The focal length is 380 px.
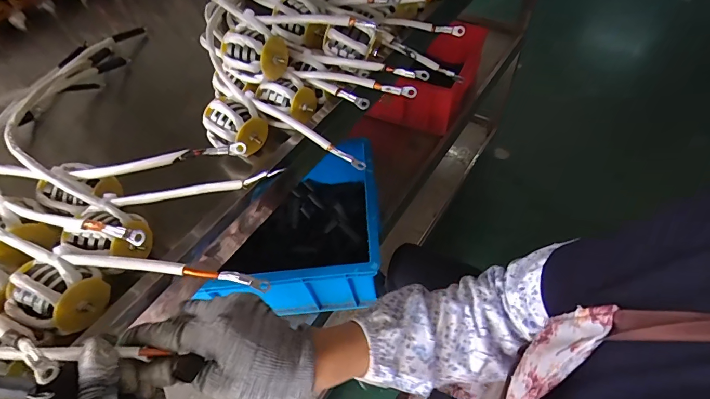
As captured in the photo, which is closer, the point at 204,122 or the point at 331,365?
the point at 331,365

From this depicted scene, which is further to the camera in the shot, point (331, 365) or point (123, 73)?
point (123, 73)

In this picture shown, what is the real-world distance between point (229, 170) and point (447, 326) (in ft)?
0.979

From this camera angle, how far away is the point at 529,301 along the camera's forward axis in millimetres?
330

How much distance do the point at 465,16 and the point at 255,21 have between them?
3.356 ft

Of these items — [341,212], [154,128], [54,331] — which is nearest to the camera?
[54,331]

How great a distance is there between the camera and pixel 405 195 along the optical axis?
3.082 feet

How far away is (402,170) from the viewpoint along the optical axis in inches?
37.94

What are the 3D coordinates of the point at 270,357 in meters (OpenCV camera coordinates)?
(-0.062, 0.116, 0.281)

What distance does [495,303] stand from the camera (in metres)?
0.344

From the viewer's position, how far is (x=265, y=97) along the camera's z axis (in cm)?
43.0

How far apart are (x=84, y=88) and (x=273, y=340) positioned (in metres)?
0.466

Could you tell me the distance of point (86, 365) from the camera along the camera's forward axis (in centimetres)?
25.0

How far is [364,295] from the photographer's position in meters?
0.691

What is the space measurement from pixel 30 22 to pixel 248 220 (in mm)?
549

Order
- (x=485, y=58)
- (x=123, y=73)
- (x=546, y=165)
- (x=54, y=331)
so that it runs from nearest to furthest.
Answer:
(x=54, y=331)
(x=123, y=73)
(x=485, y=58)
(x=546, y=165)

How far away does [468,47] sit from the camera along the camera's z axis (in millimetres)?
939

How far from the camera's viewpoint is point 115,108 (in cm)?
52.3

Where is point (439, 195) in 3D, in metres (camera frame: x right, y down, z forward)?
(0.316, -0.017, 1.434)

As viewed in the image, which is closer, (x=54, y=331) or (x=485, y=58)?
(x=54, y=331)

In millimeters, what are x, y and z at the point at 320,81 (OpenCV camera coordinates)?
(-39, -132, 428)

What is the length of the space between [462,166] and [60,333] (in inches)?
53.83

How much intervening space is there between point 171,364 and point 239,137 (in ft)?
0.737
